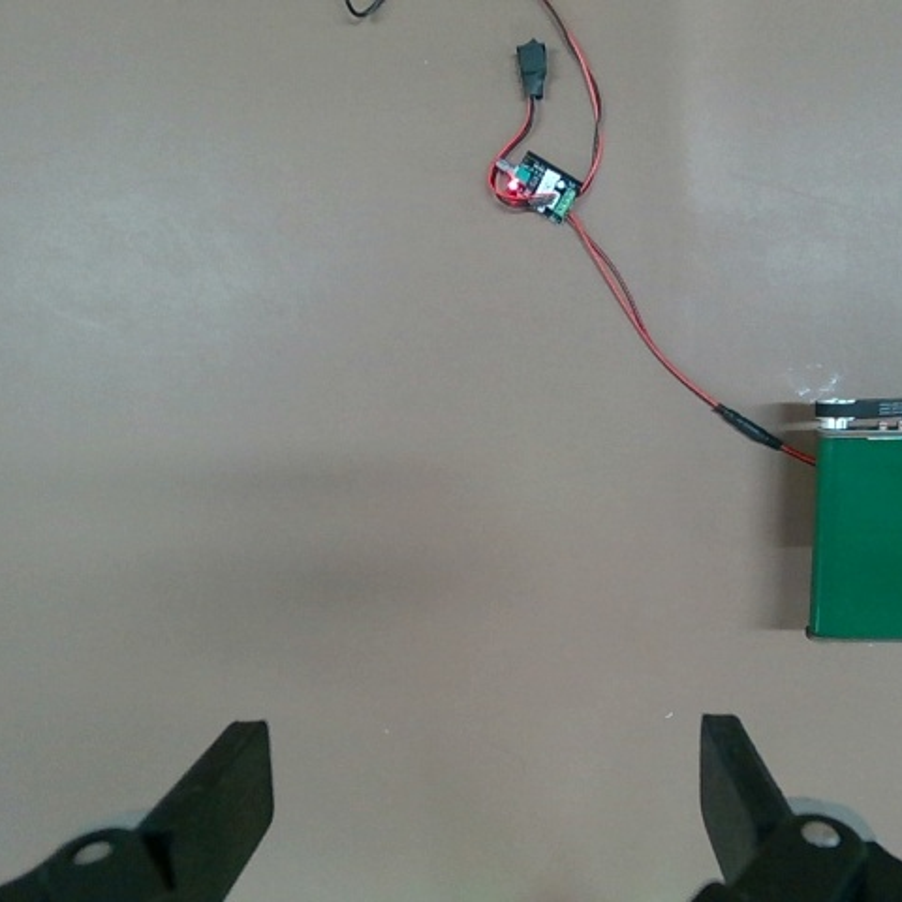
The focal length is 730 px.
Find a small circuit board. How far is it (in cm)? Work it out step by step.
Position in the image: (536, 173)
Endpoints: (517, 171), (571, 204)
Span in pixels = √((571 - 517)² + (204 - 171)²) = 63 px
True span ≈ 4.8 cm
Depth = focal length · true span / span in pixels = 730 · 4.8 / 63 = 55.6 cm
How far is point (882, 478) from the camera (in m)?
0.513
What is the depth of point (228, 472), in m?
0.613
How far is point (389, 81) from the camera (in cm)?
55.2
